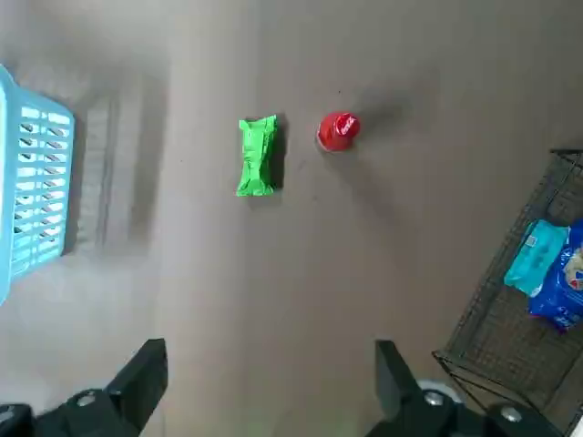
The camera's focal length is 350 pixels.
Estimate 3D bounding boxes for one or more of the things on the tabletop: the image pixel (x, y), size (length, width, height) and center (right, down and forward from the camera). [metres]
red bottle: [337, 130]; [0.046, 0.044, 0.144]; [0.060, -0.117, 0.496] m
green snack packet: [258, 136]; [0.123, 0.058, 0.026]; [-0.054, -0.098, 0.558] m

